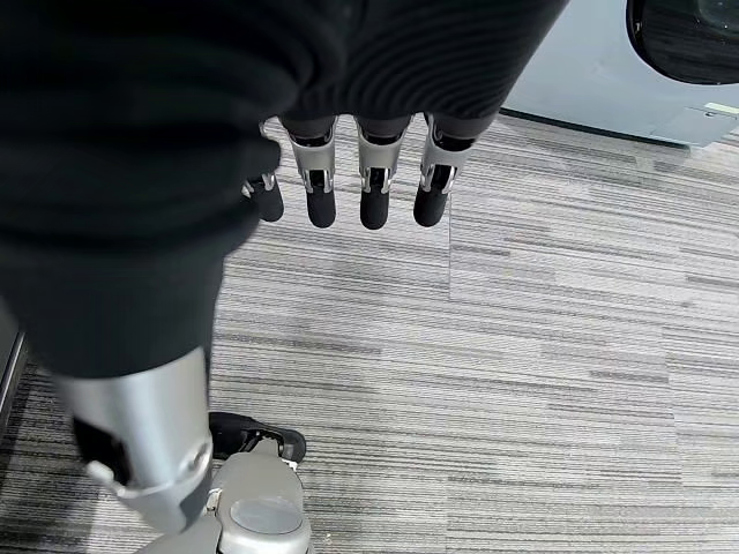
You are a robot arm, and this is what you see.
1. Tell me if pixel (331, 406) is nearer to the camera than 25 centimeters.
no
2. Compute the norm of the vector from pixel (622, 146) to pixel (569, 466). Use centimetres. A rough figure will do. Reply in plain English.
Pixel (622, 146) and pixel (569, 466) are 72 centimeters apart.
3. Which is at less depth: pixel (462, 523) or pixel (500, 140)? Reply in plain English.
Pixel (462, 523) and pixel (500, 140) differ in depth, and the closer of them is pixel (462, 523).
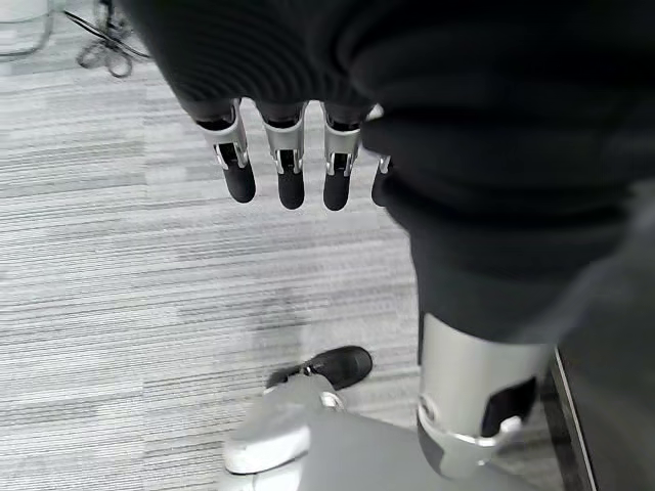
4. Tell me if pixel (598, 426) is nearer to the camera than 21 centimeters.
no
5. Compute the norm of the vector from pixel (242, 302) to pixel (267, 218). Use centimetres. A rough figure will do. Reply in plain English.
Pixel (242, 302) and pixel (267, 218) are 16 centimeters apart.
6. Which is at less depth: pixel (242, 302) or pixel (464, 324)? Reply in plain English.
Pixel (242, 302) and pixel (464, 324) differ in depth, and the closer of them is pixel (464, 324).
